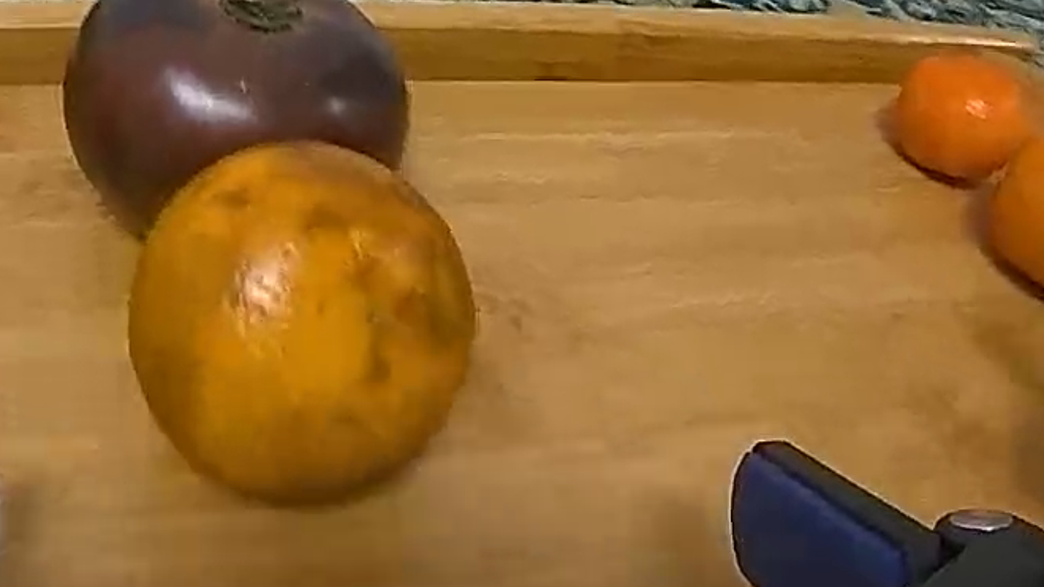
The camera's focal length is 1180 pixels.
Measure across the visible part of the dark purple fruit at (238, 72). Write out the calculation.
True span: about 6.3 cm
Opposite edges: (64, 114), (384, 37)
Apparent span = sqrt((384 - 64)^2 + (114 - 37)^2) = 329 px
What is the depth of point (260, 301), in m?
0.162
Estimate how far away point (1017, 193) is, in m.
0.260
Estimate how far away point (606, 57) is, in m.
0.297
